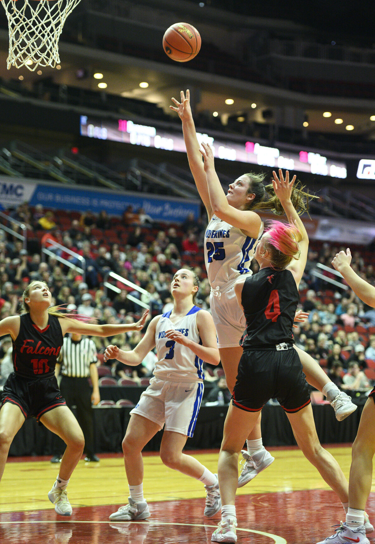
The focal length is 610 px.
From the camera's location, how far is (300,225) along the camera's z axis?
439 cm

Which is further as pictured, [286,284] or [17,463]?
[17,463]

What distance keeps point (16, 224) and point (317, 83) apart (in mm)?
19120

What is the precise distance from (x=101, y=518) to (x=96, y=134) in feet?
63.2

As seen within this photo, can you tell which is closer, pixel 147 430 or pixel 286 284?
pixel 286 284

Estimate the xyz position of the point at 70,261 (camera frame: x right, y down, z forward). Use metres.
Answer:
(-2.91, -0.27, 15.24)

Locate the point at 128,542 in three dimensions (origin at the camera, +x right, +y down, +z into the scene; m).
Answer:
(-0.36, 1.67, 3.78)

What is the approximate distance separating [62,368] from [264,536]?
18.0 feet

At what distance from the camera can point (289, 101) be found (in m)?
28.9

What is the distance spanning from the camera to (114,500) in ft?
18.5

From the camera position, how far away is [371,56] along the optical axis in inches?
1200

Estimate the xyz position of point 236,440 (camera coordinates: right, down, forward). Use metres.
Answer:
(0.30, 1.05, 3.80)

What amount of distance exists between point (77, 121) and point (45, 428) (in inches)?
593

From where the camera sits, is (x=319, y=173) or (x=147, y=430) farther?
(x=319, y=173)

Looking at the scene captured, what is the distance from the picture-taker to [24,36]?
6.56m

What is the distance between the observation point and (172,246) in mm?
17828

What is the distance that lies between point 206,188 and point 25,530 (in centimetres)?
286

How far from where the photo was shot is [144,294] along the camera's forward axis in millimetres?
14438

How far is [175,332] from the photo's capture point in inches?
166

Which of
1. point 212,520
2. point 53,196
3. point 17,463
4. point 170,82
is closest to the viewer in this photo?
point 212,520

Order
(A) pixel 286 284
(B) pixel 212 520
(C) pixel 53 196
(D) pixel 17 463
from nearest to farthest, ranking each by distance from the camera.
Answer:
(A) pixel 286 284 < (B) pixel 212 520 < (D) pixel 17 463 < (C) pixel 53 196

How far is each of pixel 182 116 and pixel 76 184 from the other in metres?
16.4

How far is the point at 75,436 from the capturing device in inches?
186
